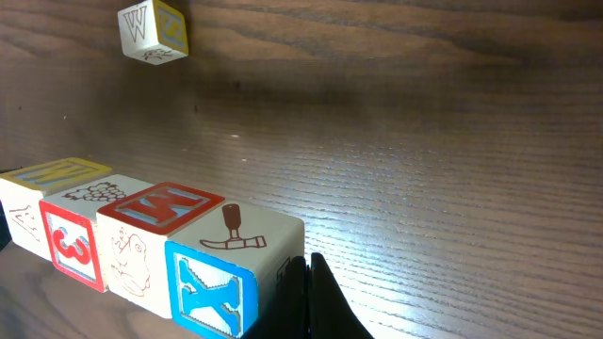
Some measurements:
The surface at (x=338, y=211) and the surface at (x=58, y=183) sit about 0.140m from each other.
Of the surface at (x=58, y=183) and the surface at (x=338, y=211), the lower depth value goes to the surface at (x=58, y=183).
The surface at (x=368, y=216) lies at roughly 0.184m from the camera.
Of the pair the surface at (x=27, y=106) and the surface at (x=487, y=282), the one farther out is the surface at (x=27, y=106).
